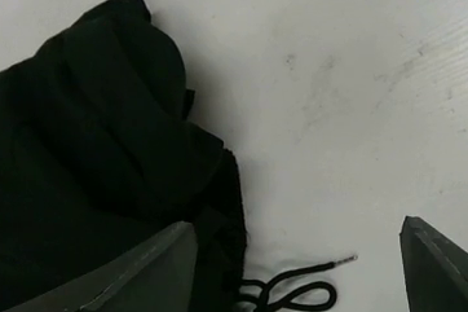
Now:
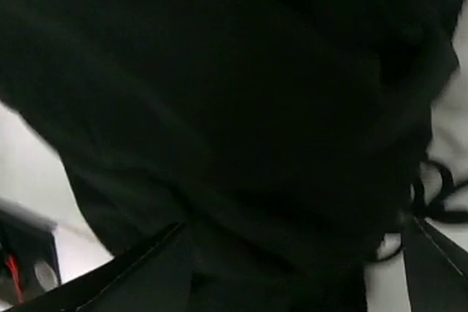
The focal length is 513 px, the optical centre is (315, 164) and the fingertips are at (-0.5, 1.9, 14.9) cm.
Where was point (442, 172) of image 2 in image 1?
[257, 285]
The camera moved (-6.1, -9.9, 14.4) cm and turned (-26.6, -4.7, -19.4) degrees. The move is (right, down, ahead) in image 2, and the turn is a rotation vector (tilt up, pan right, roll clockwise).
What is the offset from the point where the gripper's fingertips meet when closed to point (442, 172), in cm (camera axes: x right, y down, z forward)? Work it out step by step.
In image 1: (257, 285)
Lens distortion: small
Corrected for the turn = (257, 285) rotated by (26.6, 4.7, 19.4) degrees = (303, 28)
Parallax in y = 28 - 172 = -144 px
Pixels from centre = 28 - 164 = -136 px
Depth = (focal length · move down - pixels from centre · move ahead) / parallax = (513 · (-9.9) - (-136) · 14.4) / (-144) = (-5078.7 - (-1958.4)) / (-144) = -3120.3 / (-144) = 21.7 cm
Right of the camera = (x - centre x) · depth / focal length = (442 - 315) · 21.7 / 513 = 5.4 cm
Down from the camera = (y - centre y) · depth / focal length = (172 - 164) · 21.7 / 513 = 0.3 cm
Offset = (right, down, depth) - fingertips = (5.4, 0.3, 21.7) - (-0.5, 1.9, 14.9) = (5.9, -1.6, 6.8) cm
If I closed now, would that point be between the fingertips? no
